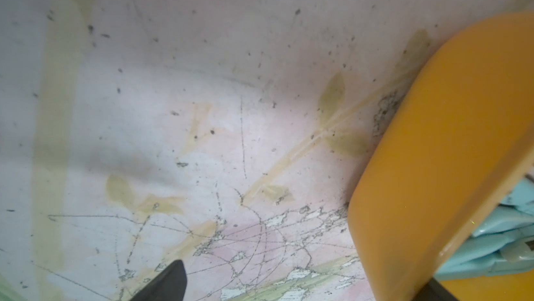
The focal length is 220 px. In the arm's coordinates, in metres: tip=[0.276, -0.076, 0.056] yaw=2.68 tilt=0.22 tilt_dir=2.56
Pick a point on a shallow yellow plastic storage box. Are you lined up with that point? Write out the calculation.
Shallow yellow plastic storage box: at (515, 77)
Going straight down, the gripper lands at: (278, 202)
Error right in the image ≈ 0.065 m
Error up in the image ≈ 0.077 m
Image right, in the arm's axes = (cos(yaw), sin(yaw)) = (cos(2.68), sin(2.68)) = (-0.895, 0.445)
Image up, in the arm's axes = (-sin(yaw), cos(yaw)) = (-0.445, -0.895)
Move = error right * image right + error up * image up = 0.065 * (-0.895, 0.445) + 0.077 * (-0.445, -0.895) = (-0.092, -0.040) m
Goal = tip + move = (0.276, -0.076) + (-0.092, -0.040) = (0.184, -0.116) m
Distance to move = sqrt((-0.092)^2 + (-0.040)^2) = 0.100 m
Lined up (within 0.02 m)? 0.100 >= 0.02, so no
